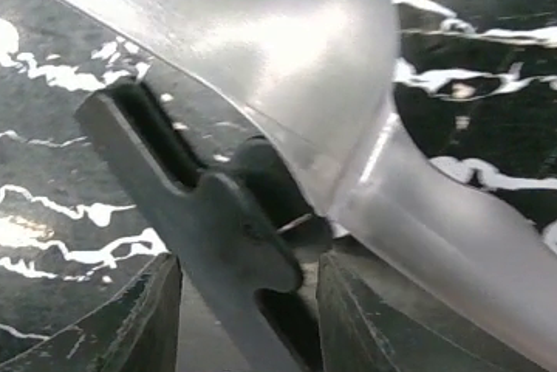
Operator: How far back from the lens is the black clip located at <218, 217>? Use a full sentence.
Robot: The black clip located at <218, 217> is at a depth of 15.7 cm.
Operator: How big is the sideways gap from the hand to the black clip located at <218, 217>, and which way? Use a full sentence.
Robot: The side-to-side move that centers the gripper on the black clip located at <218, 217> is 0.8 cm to the left.
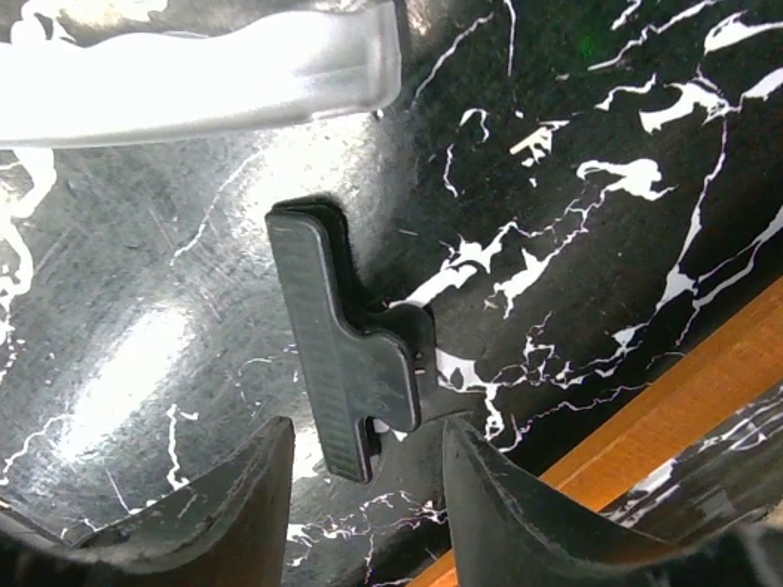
Operator: How far back from the lens is the black clip located at <366, 361>? Use a full sentence.
Robot: The black clip located at <366, 361> is at a depth of 17.4 cm.
